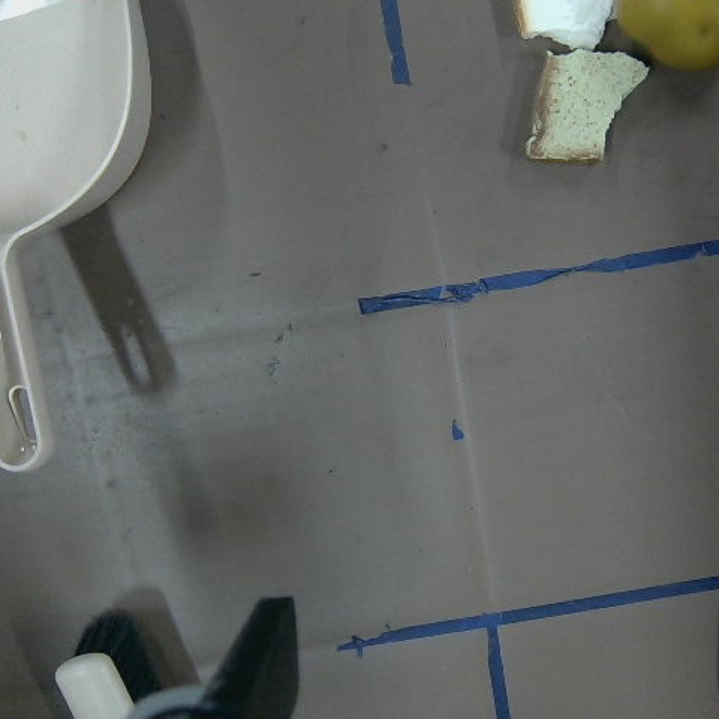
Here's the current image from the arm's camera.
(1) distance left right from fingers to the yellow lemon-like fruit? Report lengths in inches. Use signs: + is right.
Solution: +4.8
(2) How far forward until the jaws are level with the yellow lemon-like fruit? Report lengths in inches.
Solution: 10.3
